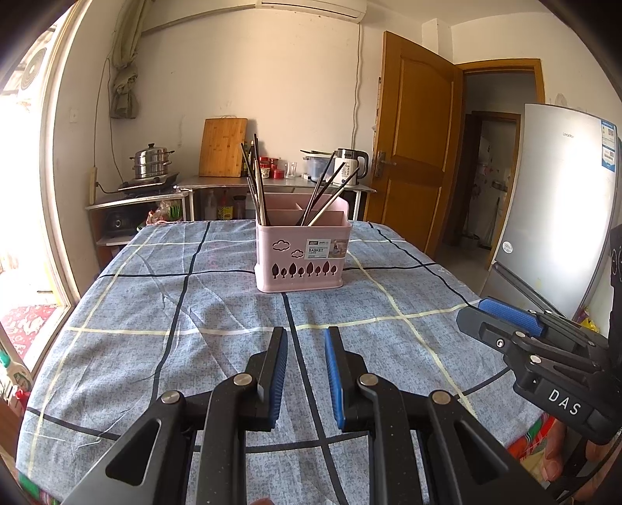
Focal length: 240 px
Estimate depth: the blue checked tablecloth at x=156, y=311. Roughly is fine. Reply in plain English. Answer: Along the camera's viewing axis, the blue checked tablecloth at x=156, y=311 is 0.3 m out.
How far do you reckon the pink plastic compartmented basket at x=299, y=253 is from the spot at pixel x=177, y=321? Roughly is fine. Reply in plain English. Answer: A straight line from the pink plastic compartmented basket at x=299, y=253 to the spot at pixel x=177, y=321 would be 0.2 m long.
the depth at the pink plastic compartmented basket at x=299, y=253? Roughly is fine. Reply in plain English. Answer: The pink plastic compartmented basket at x=299, y=253 has a depth from the camera of 0.4 m.
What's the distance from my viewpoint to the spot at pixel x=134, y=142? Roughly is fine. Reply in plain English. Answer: The camera depth at the spot at pixel x=134, y=142 is 1.2 m.
